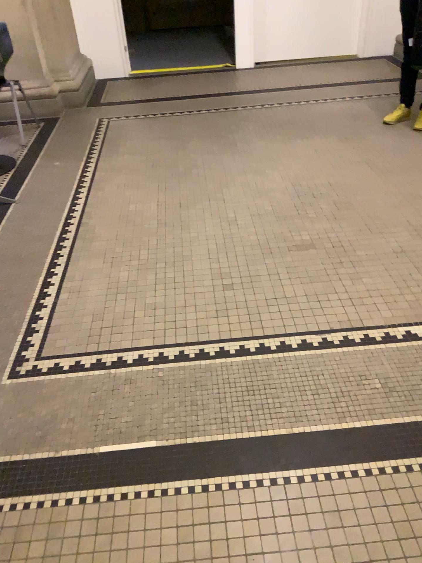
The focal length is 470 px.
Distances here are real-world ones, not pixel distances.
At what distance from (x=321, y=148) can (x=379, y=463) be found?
2.43 metres

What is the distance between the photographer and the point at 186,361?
5.77 feet

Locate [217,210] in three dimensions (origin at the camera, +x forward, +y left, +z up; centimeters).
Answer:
(265, -4, 40)

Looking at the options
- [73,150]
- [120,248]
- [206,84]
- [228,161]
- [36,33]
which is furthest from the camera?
[206,84]

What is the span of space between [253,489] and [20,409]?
2.75 feet

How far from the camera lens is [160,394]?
5.37ft

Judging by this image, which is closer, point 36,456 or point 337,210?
point 36,456

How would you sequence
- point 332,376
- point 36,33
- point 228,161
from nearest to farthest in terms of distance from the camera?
point 332,376
point 228,161
point 36,33

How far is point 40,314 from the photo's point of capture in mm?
2011

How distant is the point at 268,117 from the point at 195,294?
94.0 inches

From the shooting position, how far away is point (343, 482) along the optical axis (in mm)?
1325

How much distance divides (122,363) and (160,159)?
1922mm

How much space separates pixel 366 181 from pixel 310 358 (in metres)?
1.53

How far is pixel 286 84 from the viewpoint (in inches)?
182

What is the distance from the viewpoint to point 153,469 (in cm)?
140

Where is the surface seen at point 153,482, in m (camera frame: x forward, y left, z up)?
(1.36, 0.17, -0.58)

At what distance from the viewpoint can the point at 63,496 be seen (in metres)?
1.35

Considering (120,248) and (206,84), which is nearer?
(120,248)

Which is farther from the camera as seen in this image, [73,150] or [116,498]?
[73,150]

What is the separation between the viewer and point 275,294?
6.66 feet

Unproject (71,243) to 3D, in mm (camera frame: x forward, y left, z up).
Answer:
(2467, 735, 200)

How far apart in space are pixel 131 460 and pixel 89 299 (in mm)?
858

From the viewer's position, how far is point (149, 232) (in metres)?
2.51
